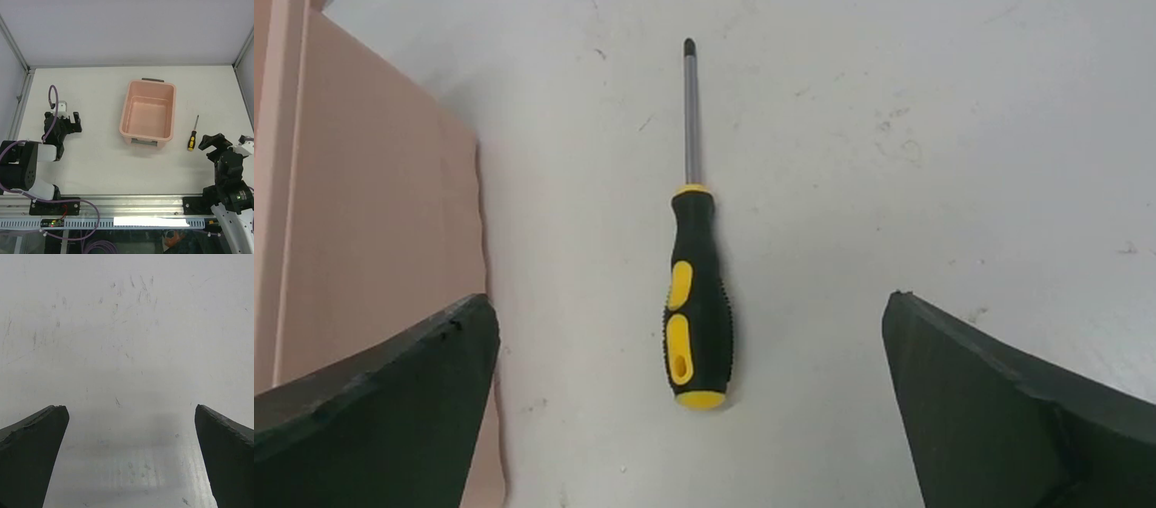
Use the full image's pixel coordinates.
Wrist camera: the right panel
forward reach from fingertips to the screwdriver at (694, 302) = 2.9 in.
